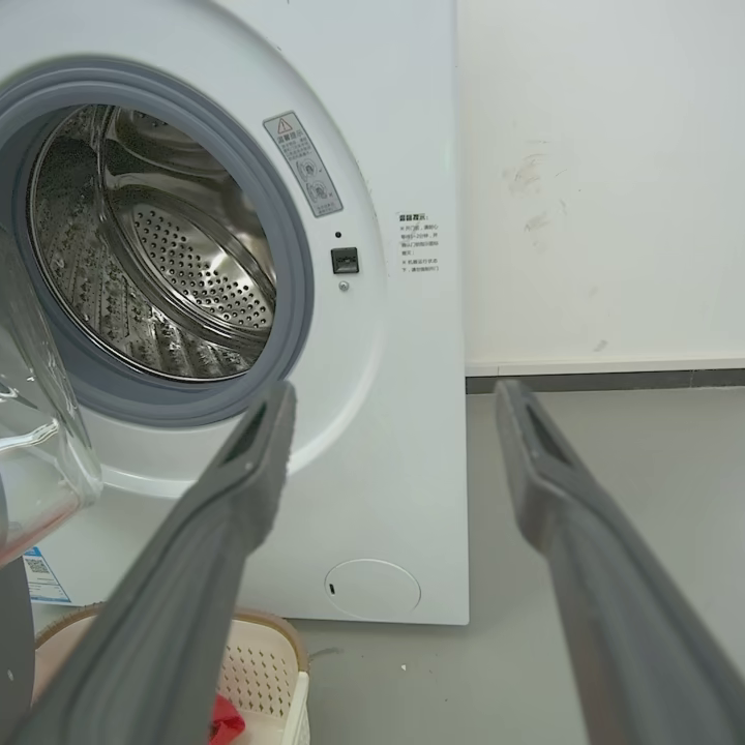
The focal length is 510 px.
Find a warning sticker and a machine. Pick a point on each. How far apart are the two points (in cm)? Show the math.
Warning sticker: pixel (286, 127), depth ≈ 39.4 cm
Machine: pixel (175, 182), depth ≈ 80.9 cm
Difference across the image ≈ 27.9 cm
Depth difference = 80.9 − 39.4 = 41.5 cm
Total distance = √(difference across the image² + depth difference²) = √(27.9² + 41.5²) = 50.0 cm
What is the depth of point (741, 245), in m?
0.942
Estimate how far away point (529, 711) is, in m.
0.555
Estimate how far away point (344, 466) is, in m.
0.518
